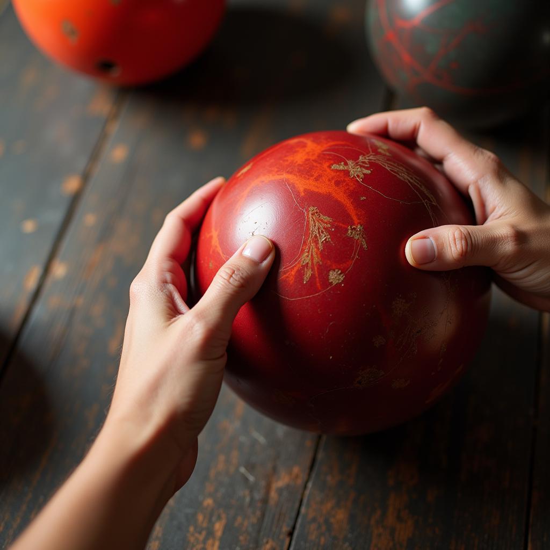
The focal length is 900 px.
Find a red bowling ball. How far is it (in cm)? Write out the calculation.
Pixel: (342, 283)
Opposite edges: (310, 134), (378, 428)
Apparent size = √((378 - 310)² + (428 - 134)²) = 302 px
Real size ≈ 21.3 cm
Distance from the camera = focal length · real size / apparent size = 900 · 21.3 / 302 = 63.5 cm
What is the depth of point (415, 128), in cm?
74.6
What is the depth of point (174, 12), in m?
0.918
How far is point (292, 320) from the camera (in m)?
0.622
